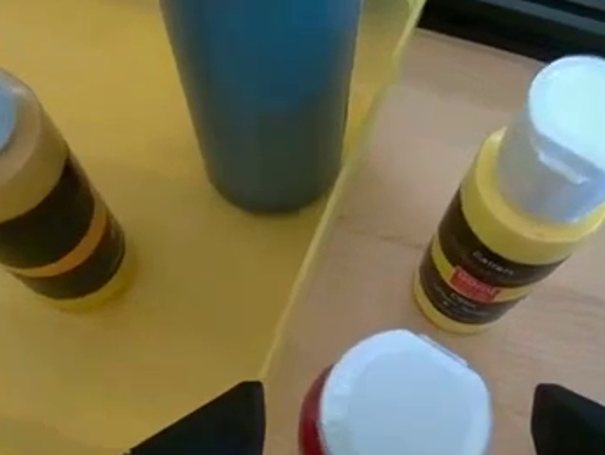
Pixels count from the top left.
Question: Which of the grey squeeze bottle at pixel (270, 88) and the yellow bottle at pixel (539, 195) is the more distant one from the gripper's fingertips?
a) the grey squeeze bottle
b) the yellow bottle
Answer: a

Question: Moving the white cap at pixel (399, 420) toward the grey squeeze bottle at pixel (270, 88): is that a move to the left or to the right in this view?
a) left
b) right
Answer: a

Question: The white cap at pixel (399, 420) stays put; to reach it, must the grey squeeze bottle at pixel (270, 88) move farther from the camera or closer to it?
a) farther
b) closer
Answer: b

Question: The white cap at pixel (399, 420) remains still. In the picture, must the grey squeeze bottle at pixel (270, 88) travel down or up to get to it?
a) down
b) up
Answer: a

